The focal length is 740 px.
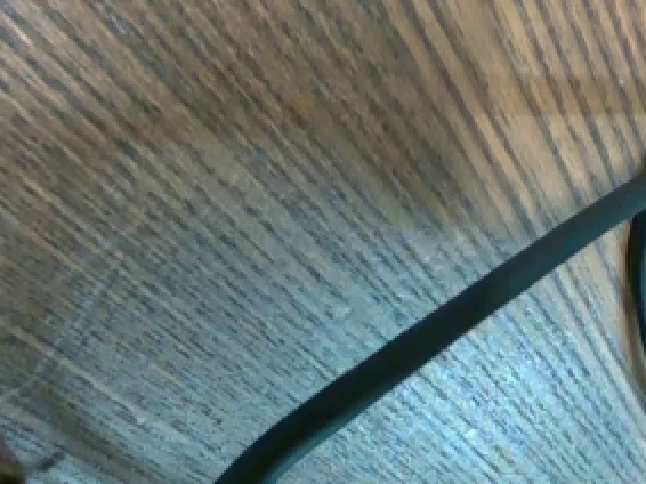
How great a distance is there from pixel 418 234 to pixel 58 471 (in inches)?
2.24

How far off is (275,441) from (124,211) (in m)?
0.04

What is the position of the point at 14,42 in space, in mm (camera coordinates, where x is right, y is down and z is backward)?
(-30, -19, -76)

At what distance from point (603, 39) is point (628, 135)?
0.052 feet

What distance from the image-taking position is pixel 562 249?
10.7 centimetres

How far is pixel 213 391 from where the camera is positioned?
102 mm

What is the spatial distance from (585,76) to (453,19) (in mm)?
22

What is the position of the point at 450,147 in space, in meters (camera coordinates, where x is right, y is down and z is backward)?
(0.017, -0.012, -0.097)

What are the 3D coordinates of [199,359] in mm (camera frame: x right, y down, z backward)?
(-16, 15, -99)

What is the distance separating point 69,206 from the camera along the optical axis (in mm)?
85

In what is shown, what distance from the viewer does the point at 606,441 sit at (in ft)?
0.44

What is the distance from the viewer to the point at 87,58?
0.259 ft

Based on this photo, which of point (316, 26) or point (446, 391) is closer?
point (316, 26)

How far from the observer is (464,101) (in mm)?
94

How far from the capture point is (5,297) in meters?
0.09

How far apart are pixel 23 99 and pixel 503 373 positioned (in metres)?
0.08

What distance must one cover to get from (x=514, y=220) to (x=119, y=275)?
0.05 m

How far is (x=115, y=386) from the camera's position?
9.7 cm

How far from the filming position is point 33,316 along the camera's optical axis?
0.293 ft

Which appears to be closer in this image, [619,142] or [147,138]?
[147,138]
